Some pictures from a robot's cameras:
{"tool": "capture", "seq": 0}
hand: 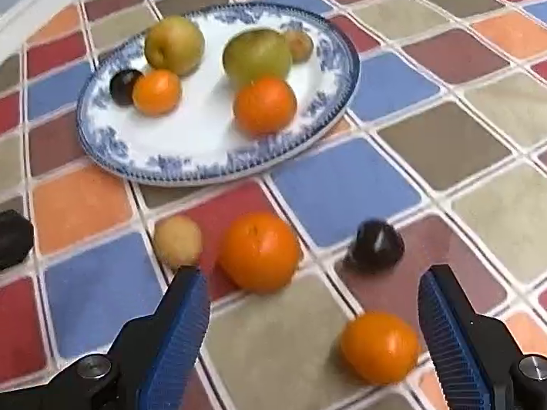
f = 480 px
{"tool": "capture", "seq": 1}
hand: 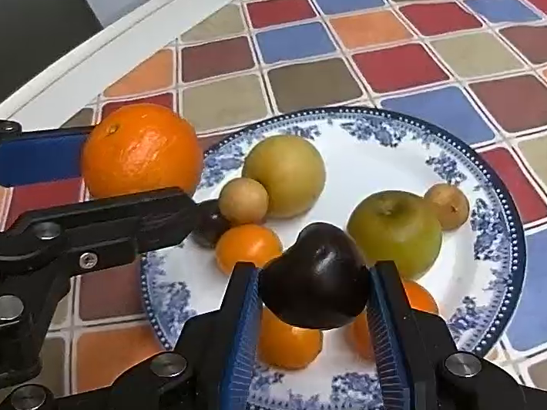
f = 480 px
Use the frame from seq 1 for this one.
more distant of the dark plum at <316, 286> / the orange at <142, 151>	The orange
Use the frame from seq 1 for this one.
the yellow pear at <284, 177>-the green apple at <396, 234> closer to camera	The green apple
